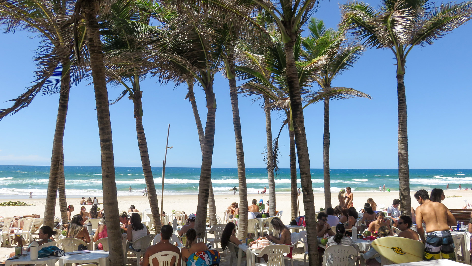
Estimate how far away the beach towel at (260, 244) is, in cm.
574.2
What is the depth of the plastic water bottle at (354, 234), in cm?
628.9
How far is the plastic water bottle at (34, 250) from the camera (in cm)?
507.0
